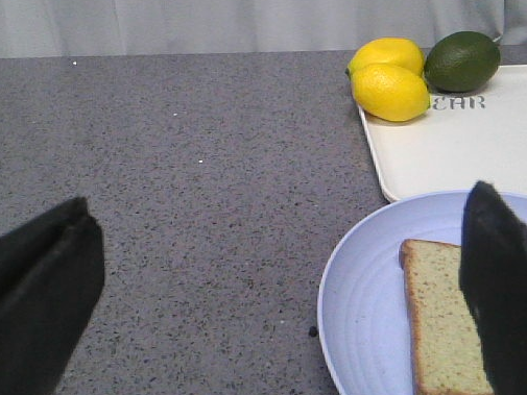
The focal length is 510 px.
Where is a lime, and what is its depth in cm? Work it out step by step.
Pixel: (464, 59)
Opposite edges: (426, 61), (499, 61)
Apparent size = 499 - 426 = 73 px
Real size ≈ 7.7 cm
Distance from the camera = focal length * real size / apparent size = 510 * 7.7 / 73 = 53.8 cm
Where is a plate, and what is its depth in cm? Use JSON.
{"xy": [362, 318], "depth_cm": 30.8}
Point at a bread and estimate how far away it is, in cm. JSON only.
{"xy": [448, 372], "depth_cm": 25.8}
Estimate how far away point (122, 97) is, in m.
0.596
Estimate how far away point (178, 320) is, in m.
0.319
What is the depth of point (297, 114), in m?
0.552
